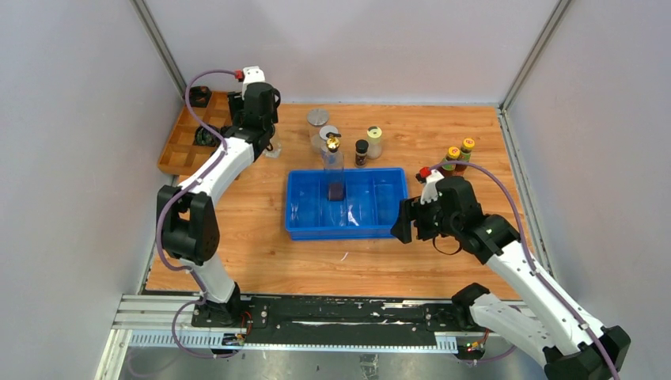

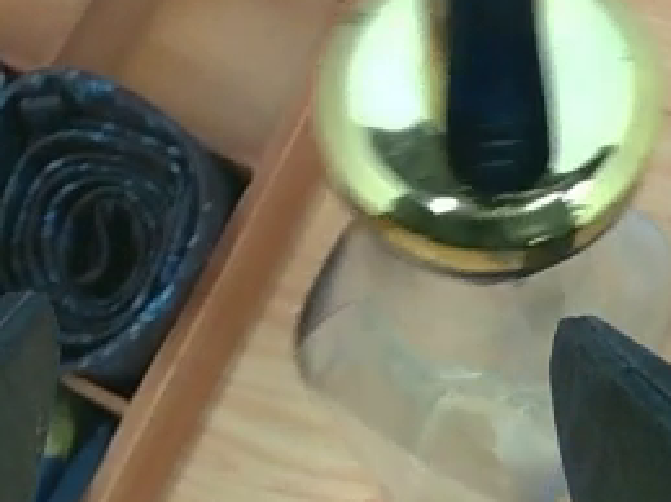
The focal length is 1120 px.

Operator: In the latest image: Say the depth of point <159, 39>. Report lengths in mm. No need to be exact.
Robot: 414
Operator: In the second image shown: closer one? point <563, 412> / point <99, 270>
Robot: point <563, 412>
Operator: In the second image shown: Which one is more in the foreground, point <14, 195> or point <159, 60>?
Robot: point <14, 195>
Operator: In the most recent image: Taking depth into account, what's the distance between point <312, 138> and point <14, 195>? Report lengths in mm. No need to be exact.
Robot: 97
